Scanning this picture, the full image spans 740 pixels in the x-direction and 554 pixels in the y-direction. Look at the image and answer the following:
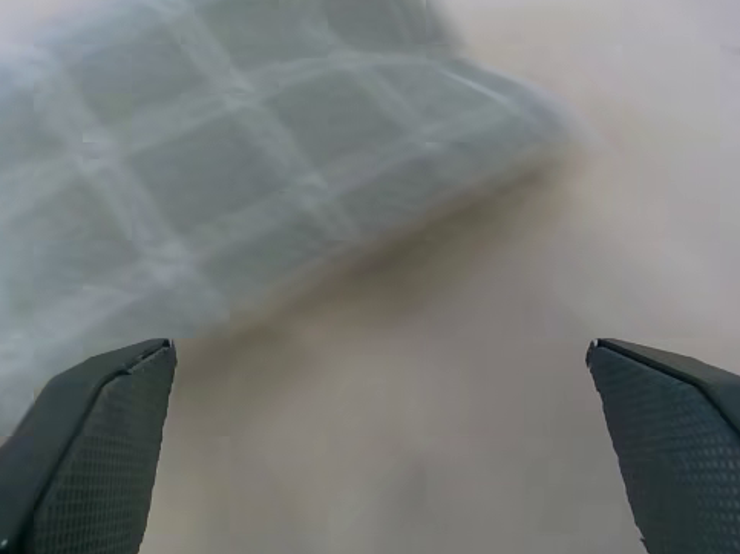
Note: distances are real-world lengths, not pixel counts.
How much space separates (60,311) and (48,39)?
3.78 inches

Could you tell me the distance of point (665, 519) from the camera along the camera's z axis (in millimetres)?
81

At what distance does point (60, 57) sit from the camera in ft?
0.56

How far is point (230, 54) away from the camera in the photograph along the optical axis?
0.572 ft

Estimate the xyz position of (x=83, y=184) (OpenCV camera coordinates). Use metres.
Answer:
(-0.070, -0.023, 0.145)

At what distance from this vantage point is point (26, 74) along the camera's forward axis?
0.17 m

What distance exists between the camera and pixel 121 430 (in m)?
0.07

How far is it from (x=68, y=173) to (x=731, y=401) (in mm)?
144

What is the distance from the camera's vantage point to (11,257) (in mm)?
134

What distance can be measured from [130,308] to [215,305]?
18 millimetres

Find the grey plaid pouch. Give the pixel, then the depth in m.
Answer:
(190,193), 0.144 m

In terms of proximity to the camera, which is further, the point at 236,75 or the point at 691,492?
the point at 236,75

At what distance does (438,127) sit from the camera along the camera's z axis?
0.16 metres

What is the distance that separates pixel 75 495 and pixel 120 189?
100mm

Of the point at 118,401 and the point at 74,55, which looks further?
the point at 74,55

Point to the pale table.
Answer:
(452,481)

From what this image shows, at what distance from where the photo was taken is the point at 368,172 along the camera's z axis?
0.15 meters

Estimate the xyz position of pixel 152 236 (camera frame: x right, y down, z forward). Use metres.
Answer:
(-0.050, -0.009, 0.138)
